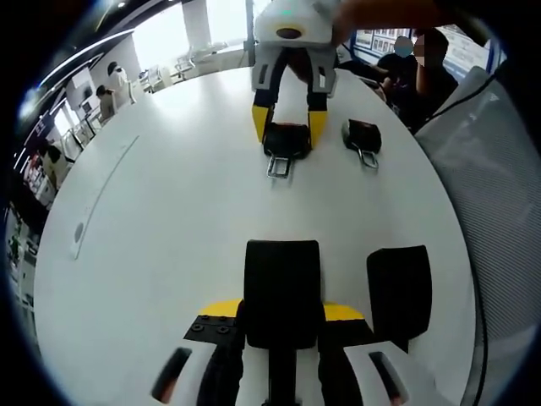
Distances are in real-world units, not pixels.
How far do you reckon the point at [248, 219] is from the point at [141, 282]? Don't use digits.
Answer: Thirteen centimetres
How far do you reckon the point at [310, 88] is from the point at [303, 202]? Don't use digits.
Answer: Thirteen centimetres
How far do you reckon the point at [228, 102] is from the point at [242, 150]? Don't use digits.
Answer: Eighteen centimetres
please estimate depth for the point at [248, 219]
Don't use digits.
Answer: Sixteen centimetres
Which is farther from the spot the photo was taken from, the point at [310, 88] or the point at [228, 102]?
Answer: The point at [228, 102]
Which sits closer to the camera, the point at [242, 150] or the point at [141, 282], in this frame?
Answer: The point at [141, 282]
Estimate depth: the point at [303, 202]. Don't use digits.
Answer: Seventeen centimetres
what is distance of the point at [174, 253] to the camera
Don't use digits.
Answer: Fourteen centimetres
